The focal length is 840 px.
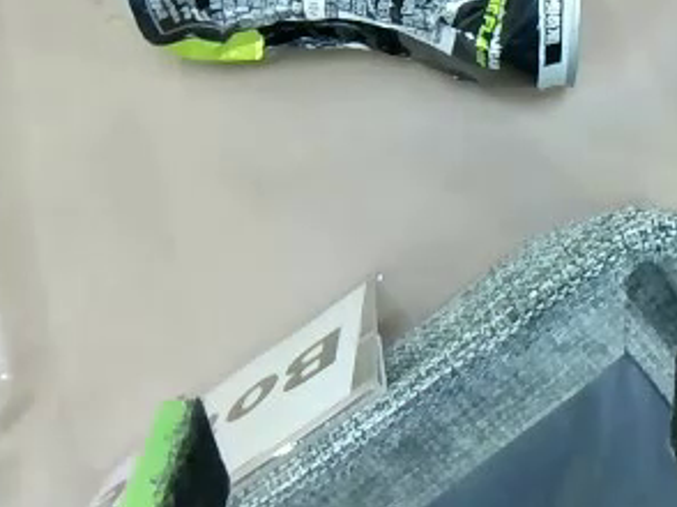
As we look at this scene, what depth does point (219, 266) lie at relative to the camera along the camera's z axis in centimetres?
26.7

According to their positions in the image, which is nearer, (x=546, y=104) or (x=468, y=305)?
(x=468, y=305)

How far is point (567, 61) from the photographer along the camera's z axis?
20.3 cm

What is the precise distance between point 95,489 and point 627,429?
6.97 inches

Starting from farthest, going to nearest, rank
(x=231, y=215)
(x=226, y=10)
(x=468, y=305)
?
(x=231, y=215), (x=226, y=10), (x=468, y=305)

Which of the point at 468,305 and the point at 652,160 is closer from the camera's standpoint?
the point at 468,305

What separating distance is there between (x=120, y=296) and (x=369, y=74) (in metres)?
0.110

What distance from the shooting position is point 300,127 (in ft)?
0.856

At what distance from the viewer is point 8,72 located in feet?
0.948

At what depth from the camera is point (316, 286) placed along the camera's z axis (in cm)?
25.9

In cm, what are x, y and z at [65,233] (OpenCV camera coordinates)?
(-9.5, -0.6, 28.1)

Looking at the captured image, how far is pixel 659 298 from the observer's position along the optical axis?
219mm

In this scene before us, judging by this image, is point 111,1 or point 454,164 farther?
point 111,1

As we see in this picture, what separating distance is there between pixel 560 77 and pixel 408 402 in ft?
0.310

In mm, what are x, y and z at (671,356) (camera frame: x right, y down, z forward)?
(95, 31, 226)

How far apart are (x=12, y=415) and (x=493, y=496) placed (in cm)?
17.1

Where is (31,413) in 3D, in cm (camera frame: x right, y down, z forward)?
(-11.0, 5.9, 28.4)

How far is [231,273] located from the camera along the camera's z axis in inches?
10.47

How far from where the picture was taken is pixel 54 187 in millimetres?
283

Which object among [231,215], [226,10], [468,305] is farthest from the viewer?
[231,215]

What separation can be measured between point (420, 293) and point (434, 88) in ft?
0.206

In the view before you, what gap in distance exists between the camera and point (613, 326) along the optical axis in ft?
0.758

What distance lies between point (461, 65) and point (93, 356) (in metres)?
0.157
